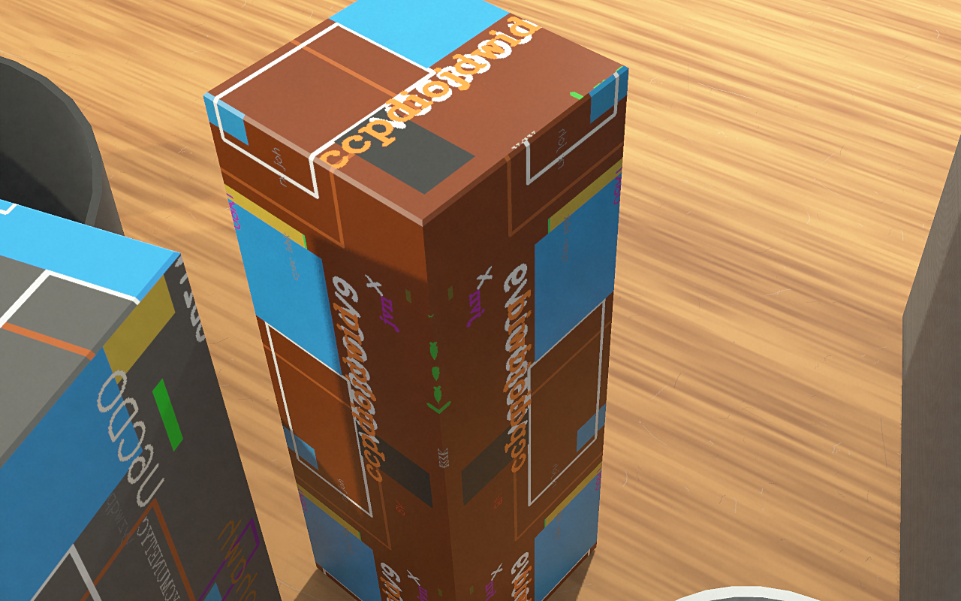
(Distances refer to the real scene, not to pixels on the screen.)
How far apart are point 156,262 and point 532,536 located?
17.6 centimetres

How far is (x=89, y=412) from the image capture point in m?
0.218

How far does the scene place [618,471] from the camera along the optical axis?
1.447ft

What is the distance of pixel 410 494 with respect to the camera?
1.063 feet

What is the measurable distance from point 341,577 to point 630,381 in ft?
0.448

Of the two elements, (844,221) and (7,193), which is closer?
(7,193)

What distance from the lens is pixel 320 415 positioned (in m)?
0.335

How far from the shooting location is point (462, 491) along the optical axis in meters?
0.314

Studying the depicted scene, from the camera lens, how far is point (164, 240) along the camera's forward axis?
533 mm

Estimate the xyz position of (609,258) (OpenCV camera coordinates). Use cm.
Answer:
(3.3, -1.1, 31.5)

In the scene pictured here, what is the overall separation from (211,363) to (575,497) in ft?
0.521

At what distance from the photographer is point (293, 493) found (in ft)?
1.440

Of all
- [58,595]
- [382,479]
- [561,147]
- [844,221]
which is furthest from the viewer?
[844,221]

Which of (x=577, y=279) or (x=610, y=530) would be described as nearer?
(x=577, y=279)

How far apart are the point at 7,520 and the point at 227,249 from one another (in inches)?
12.99

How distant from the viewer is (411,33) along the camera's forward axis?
0.286 meters

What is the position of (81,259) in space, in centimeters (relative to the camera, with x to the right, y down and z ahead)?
(-7.5, -0.8, 23.1)
